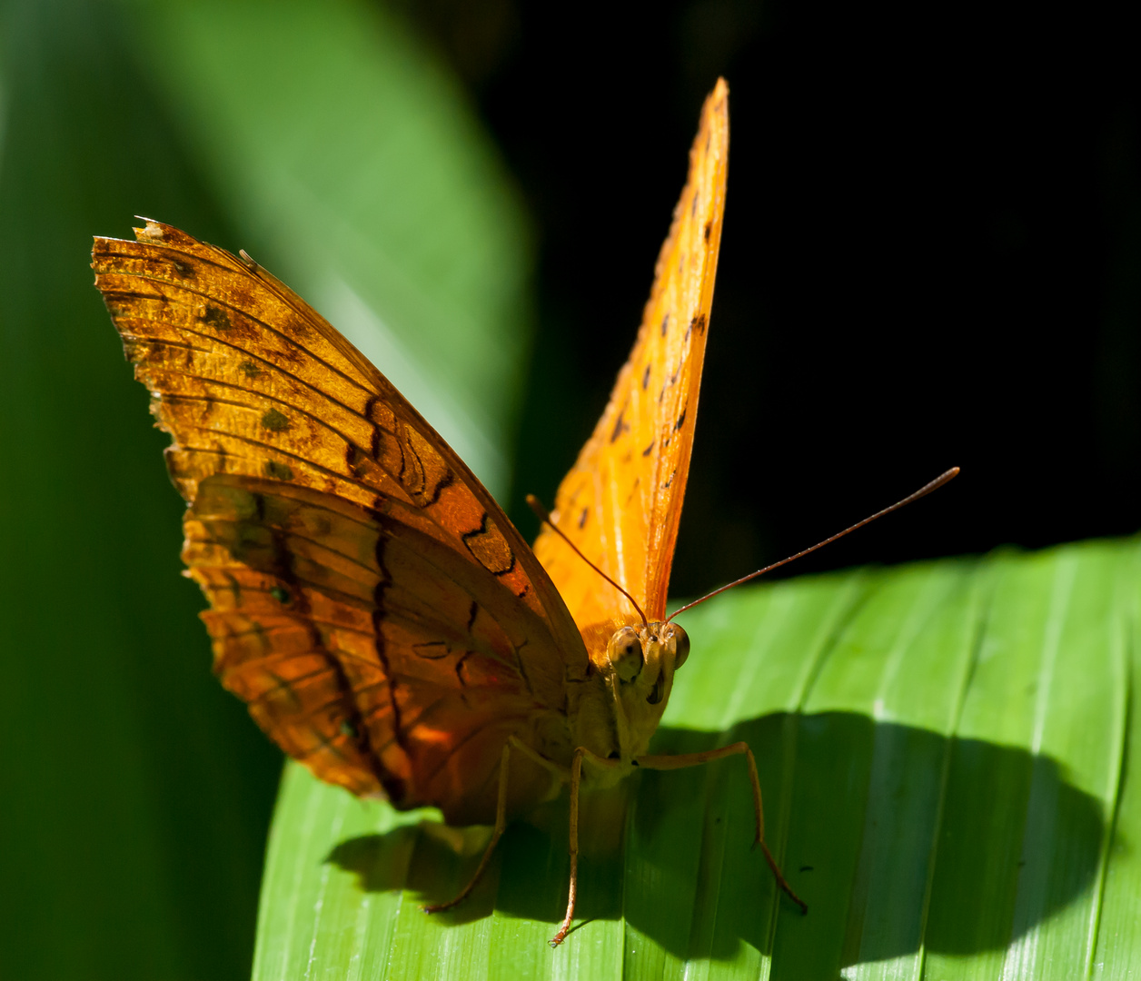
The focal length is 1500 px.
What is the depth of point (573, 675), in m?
0.077
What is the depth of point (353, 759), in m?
0.081
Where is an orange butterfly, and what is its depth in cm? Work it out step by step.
Pixel: (421, 540)
Edge pixels: (99, 266), (784, 882)
Apparent size = √((784 − 99)² + (882 − 266)²) = 921 px
Real size ≈ 4.7 cm
Distance = focal length × real size ÷ apparent size = 1500 × 4.7 ÷ 921 = 7.7 cm
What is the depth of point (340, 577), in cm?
7.7
